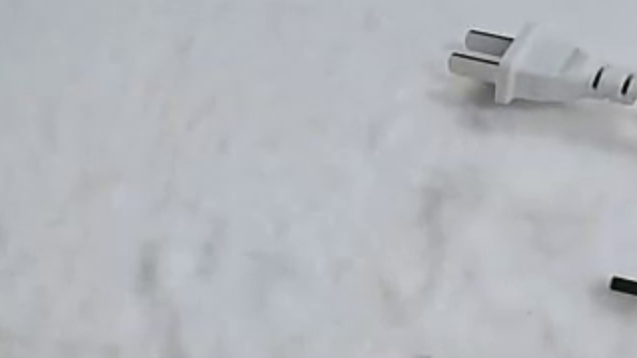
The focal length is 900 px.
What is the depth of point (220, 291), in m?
0.230
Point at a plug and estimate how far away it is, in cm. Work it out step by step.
Pixel: (540, 67)
Edge pixels: (450, 62), (611, 65)
Size in the image = sqrt((611 - 450)**2 + (65 - 62)**2) = 161 px
Actual size ~ 4.1 cm
Depth = focal length * actual size / size in the image = 900 * 4.1 / 161 = 22.9 cm
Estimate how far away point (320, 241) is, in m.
0.234
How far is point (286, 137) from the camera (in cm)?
25.3
